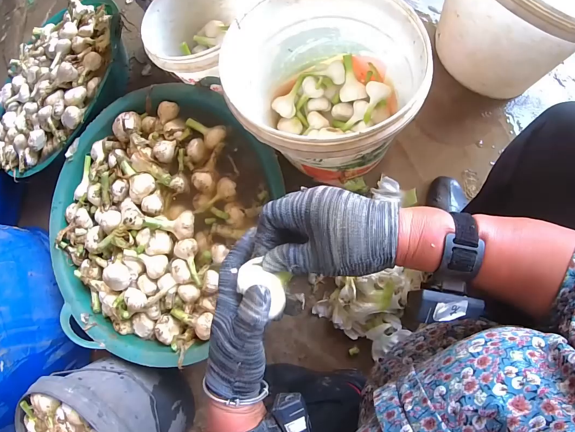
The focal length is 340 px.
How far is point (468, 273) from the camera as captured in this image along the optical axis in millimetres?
239

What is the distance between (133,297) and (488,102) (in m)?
0.858

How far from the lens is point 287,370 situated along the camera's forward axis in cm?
64.7

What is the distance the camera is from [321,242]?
0.263 m

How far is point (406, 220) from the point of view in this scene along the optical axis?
0.258m

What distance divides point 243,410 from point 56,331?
0.651 m

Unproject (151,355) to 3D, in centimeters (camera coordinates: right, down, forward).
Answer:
(-26.1, 25.1, 55.0)

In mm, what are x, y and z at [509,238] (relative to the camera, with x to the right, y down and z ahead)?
(182, 14, 232)

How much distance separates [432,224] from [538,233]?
0.326 ft

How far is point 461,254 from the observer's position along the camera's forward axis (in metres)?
0.238

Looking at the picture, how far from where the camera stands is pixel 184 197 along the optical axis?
0.611 m

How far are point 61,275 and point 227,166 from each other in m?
0.445

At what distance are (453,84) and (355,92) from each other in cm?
25.7

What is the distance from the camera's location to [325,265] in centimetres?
26.7

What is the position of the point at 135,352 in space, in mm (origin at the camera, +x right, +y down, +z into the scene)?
(-300, 250, 557)

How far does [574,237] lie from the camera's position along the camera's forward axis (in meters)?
0.215

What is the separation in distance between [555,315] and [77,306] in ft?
2.627

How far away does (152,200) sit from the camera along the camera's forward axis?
59.8 centimetres
